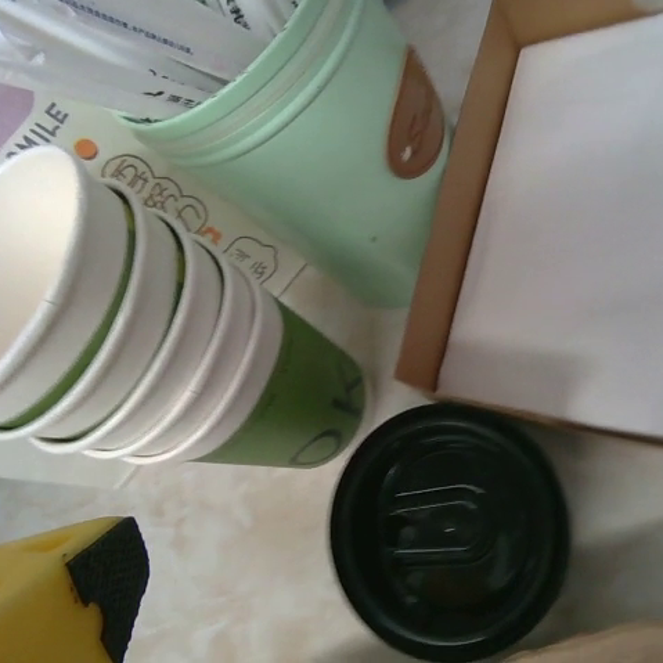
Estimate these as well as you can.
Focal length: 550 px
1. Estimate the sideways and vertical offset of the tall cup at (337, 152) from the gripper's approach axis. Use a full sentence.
In the end effector's frame, pointing the fingers straight at the tall cup at (337, 152) calls for a shift of 2.6cm left and 4.6cm up.
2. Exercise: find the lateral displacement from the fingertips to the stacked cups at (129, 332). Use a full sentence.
The side offset from the fingertips to the stacked cups at (129, 332) works out to 8.1cm left.
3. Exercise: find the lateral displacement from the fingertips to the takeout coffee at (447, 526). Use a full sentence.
The side offset from the fingertips to the takeout coffee at (447, 526) works out to 1.6cm right.
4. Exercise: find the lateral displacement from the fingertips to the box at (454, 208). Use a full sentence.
The side offset from the fingertips to the box at (454, 208) works out to 2.3cm right.
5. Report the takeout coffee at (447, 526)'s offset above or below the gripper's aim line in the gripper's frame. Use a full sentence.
The gripper's vertical error to the takeout coffee at (447, 526), expressed in its own frame, is 8.8cm down.
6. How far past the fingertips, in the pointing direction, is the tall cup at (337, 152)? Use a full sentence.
The along-axis distance from the fingertips to the tall cup at (337, 152) works out to 14.4cm.
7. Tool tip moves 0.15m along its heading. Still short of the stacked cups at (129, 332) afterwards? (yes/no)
no
